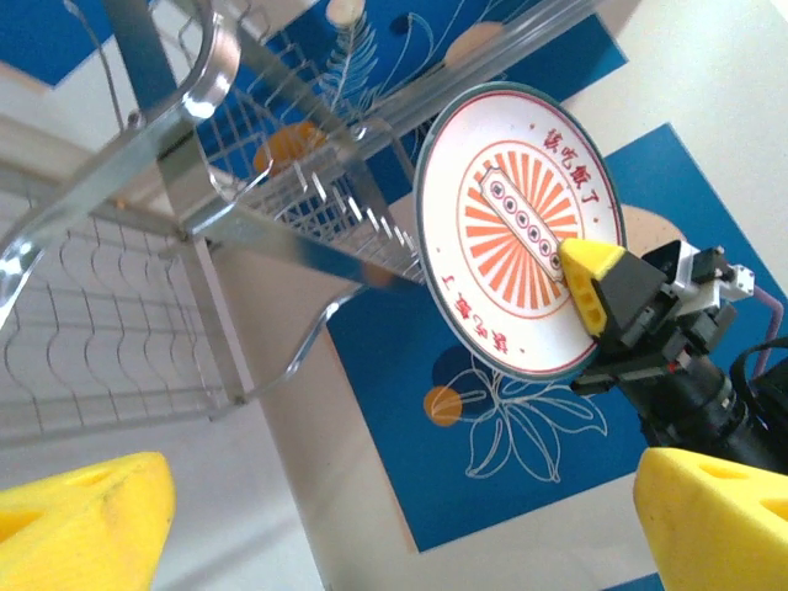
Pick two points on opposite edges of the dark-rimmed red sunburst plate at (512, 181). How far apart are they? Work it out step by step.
Actual size ≈ 17.6 cm
Edge pixels: (501, 82), (541, 379)
Size in the image = √((541 − 501)² + (379 − 82)²) = 300 px
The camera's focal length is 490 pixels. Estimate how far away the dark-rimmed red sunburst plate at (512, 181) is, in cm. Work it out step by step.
Depth = focal length × actual size ÷ size in the image = 490 × 17.6 ÷ 300 = 28.7 cm
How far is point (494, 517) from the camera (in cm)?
71.4
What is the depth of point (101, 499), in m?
0.074
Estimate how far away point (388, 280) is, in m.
0.479
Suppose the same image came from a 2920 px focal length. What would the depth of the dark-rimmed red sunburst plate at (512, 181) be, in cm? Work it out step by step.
Depth = focal length × actual size ÷ size in the image = 2920 × 17.6 ÷ 300 = 171.3 cm
